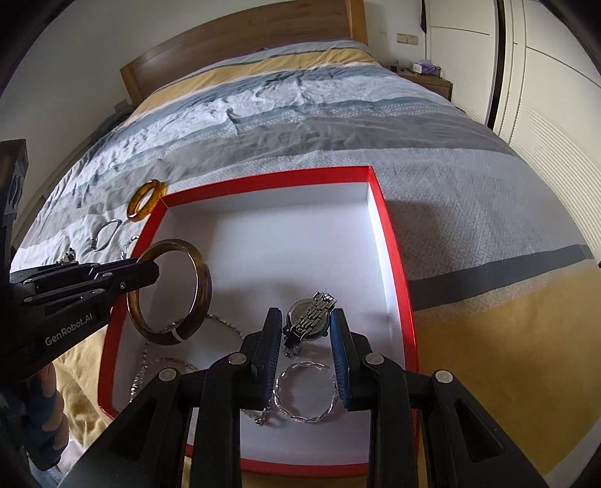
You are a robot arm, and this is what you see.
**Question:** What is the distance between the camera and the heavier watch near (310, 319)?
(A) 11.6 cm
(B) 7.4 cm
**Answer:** (A)

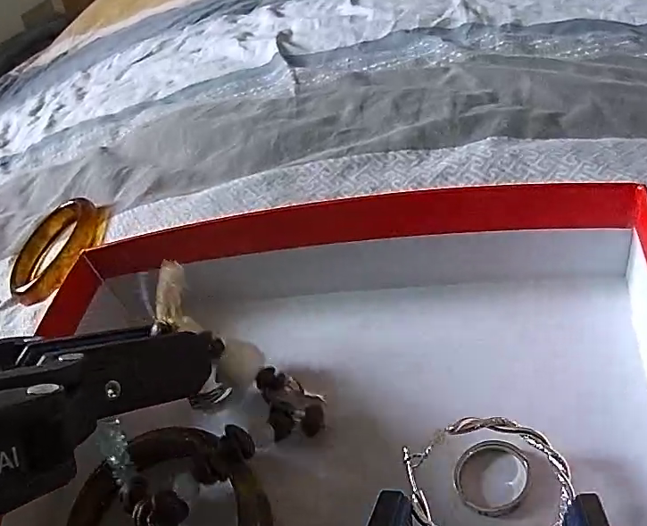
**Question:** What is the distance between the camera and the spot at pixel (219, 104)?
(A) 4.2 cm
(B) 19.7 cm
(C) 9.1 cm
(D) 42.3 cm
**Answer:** (D)

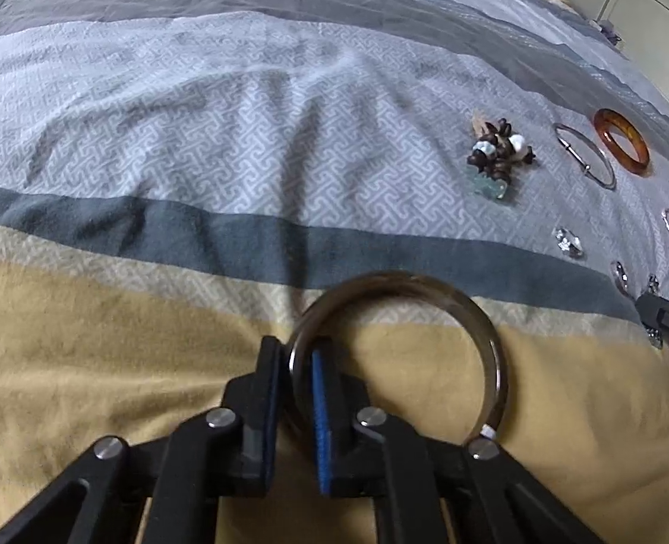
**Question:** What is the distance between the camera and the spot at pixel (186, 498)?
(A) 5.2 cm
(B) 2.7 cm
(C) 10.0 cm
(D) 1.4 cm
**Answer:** (A)

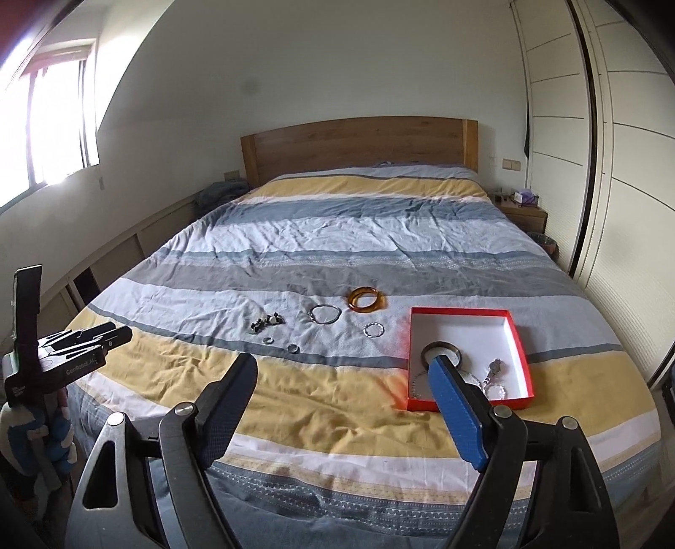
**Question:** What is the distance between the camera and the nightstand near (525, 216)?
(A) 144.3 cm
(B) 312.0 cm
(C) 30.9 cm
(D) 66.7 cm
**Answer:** (A)

